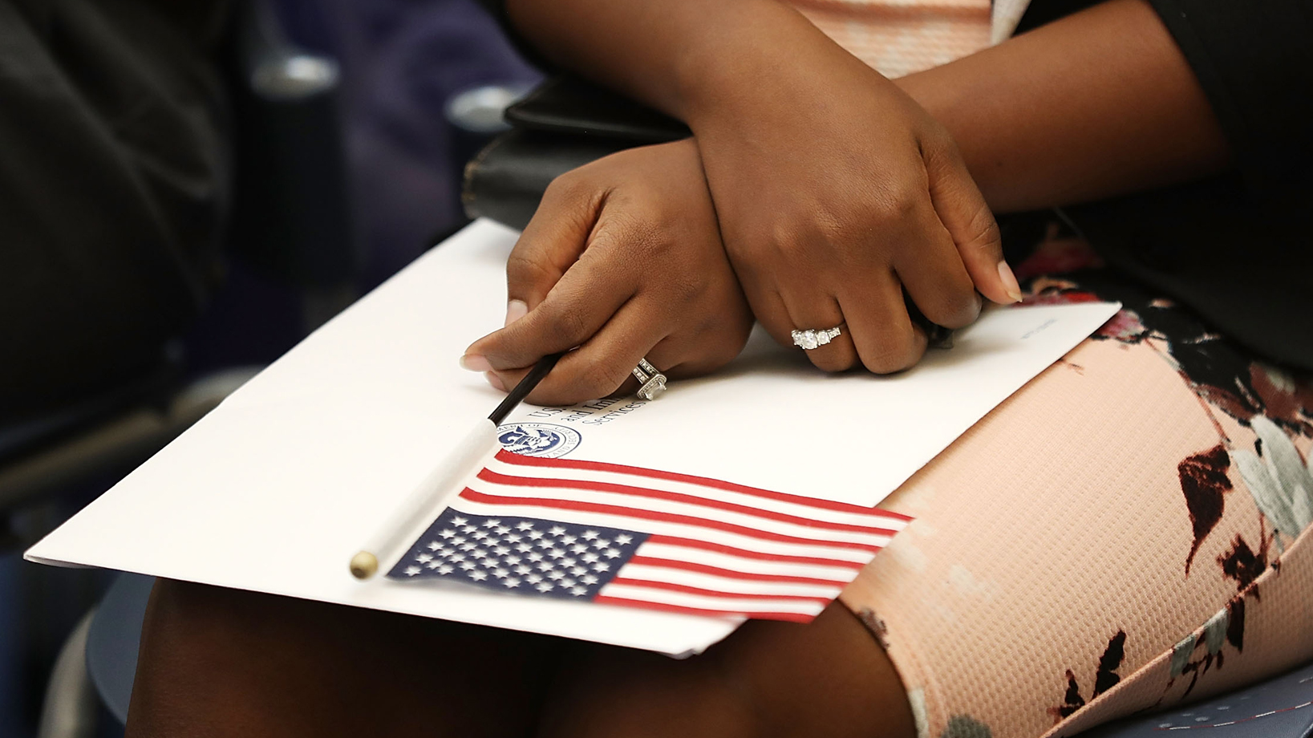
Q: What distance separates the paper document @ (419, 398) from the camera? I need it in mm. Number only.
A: 604
